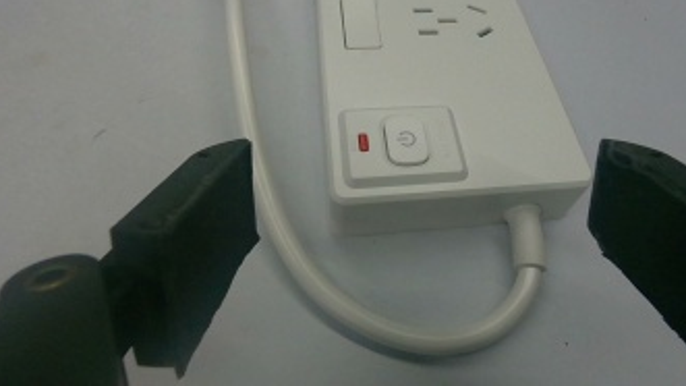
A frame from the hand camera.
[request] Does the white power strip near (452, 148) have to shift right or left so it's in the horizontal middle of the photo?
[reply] left
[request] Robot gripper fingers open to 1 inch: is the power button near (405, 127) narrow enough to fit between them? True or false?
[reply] true
